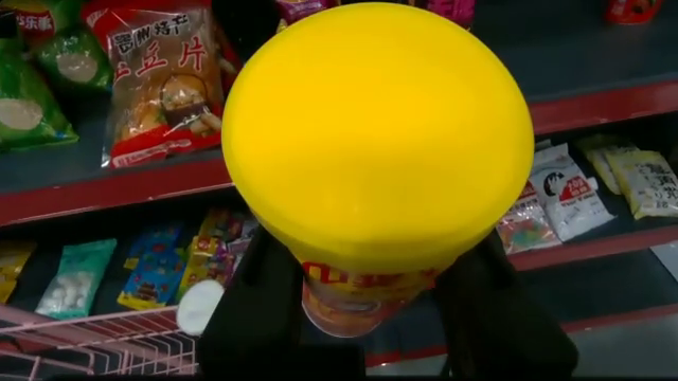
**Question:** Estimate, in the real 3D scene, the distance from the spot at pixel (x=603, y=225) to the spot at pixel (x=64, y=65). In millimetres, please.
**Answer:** ~1092 millimetres

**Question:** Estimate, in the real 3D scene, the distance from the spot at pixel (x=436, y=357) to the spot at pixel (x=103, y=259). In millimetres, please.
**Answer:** ~959 millimetres

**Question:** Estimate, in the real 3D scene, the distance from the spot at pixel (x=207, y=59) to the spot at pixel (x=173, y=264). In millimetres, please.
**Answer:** ~557 millimetres

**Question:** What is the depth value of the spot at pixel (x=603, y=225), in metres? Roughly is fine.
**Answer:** The depth is 0.77 metres.

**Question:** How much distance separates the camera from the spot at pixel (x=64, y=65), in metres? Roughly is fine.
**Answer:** Close to 0.55 metres.

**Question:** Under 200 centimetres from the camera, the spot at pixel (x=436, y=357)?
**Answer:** Yes.

